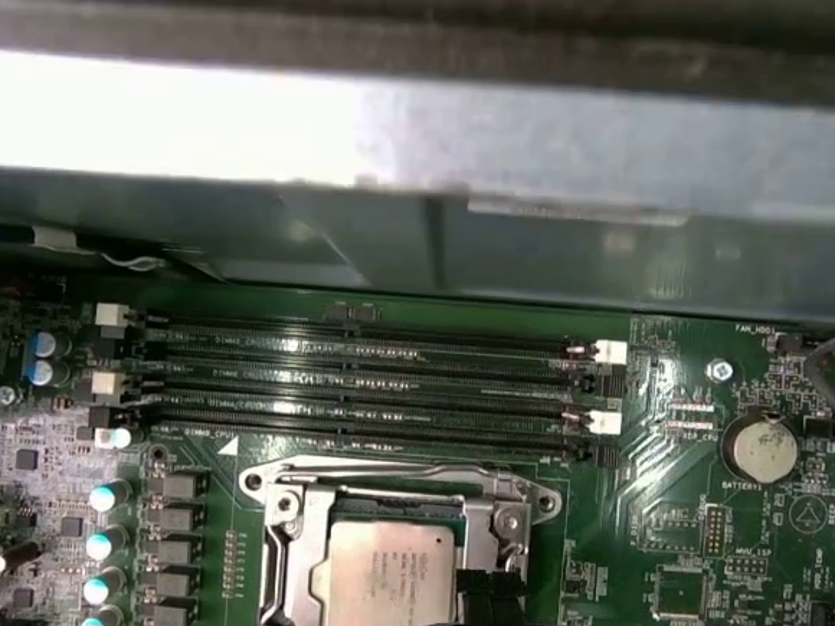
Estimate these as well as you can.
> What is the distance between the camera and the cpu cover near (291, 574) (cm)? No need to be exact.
Roughly 18 cm.
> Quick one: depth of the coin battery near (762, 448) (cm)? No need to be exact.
Roughly 18 cm from the viewpoint.
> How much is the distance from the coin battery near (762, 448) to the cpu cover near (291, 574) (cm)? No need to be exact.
It's about 15 cm.
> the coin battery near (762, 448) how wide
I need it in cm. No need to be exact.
Close to 2 cm.
